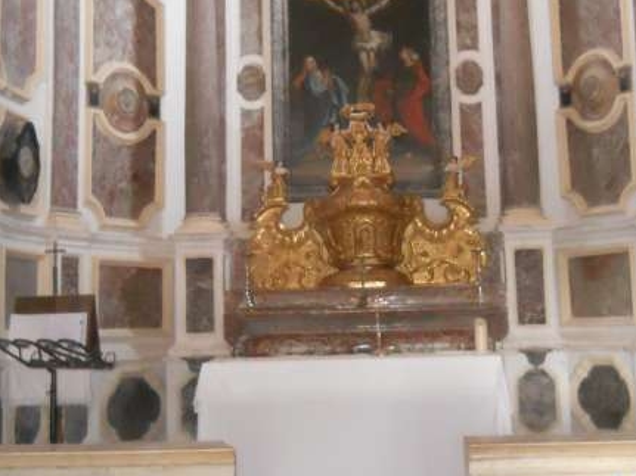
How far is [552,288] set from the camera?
34.2ft

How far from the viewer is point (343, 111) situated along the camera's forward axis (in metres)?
10.3

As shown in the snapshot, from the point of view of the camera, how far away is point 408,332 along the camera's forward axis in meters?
9.81

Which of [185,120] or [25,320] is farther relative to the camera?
[185,120]

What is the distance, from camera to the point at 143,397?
34.2 ft

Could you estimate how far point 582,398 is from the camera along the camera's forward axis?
33.3 ft

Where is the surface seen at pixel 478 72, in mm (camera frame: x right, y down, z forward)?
(1863, -1914, 11249)

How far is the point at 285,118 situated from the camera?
1122cm

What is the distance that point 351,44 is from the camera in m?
11.2

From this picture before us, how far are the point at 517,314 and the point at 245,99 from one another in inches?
155

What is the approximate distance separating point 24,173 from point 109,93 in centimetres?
179

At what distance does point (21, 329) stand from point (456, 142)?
633cm

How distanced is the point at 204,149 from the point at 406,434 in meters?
5.68

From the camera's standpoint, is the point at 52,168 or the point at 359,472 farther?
the point at 52,168

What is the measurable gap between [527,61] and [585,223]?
75.5 inches

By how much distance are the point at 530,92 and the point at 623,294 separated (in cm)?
245

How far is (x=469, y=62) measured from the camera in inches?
444

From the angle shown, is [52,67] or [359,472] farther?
[52,67]

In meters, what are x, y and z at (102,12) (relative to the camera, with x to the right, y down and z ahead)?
(-2.36, -2.47, 10.75)

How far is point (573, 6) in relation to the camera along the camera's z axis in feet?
35.7

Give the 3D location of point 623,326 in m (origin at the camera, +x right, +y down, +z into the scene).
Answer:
(3.12, 0.90, 9.95)
